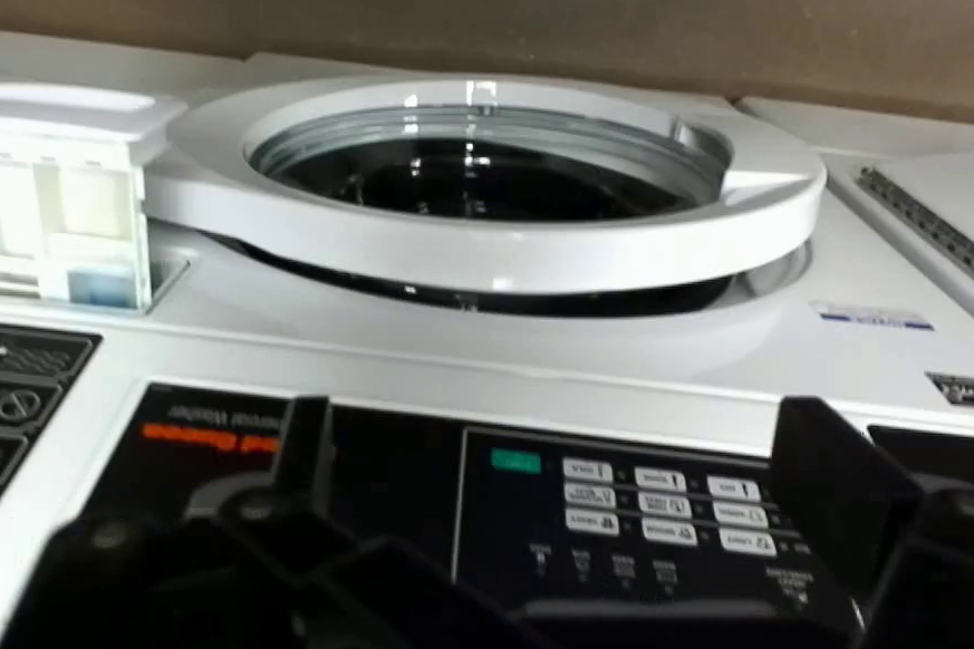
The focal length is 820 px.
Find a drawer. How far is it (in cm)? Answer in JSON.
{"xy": [42, 210], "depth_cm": 47.8}
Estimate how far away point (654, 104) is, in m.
0.809
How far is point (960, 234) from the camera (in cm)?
64.0
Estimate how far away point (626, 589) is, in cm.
34.1
